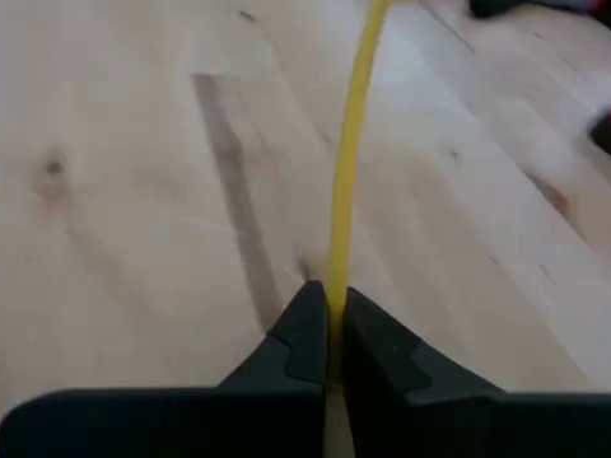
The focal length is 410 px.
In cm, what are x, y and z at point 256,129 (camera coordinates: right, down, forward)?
(-1.8, -3.7, 15.4)

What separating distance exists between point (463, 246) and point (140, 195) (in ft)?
0.349

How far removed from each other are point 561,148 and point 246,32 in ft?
0.532

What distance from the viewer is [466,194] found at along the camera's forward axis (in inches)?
6.31

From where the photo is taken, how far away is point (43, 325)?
9.2 centimetres

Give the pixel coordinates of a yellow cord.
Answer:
[354, 141]

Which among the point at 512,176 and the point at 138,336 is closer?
the point at 138,336

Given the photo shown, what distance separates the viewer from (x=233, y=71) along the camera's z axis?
0.174 m

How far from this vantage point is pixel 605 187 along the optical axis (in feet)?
0.618

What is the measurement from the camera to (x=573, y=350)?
0.411 feet

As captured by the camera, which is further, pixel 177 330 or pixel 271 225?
pixel 271 225

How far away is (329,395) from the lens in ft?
0.323

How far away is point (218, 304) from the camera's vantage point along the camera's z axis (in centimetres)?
10.6

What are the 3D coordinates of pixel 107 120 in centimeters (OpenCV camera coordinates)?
(-6.8, -3.7, 13.8)

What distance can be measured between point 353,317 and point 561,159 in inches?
6.40

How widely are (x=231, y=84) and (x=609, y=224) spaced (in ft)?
0.541

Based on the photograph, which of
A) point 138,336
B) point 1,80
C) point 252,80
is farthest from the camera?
point 252,80

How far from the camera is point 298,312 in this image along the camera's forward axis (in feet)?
0.280
